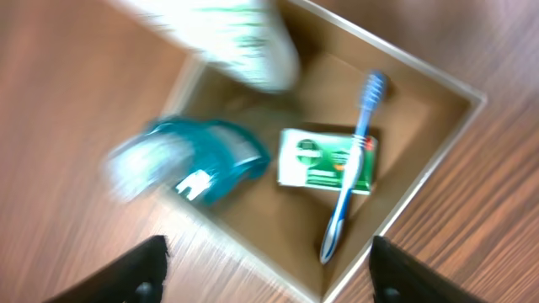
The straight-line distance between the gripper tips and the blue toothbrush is 20 centimeters.
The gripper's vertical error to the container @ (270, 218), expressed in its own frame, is 13 centimeters down.
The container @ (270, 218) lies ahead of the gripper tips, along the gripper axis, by 17 centimeters.
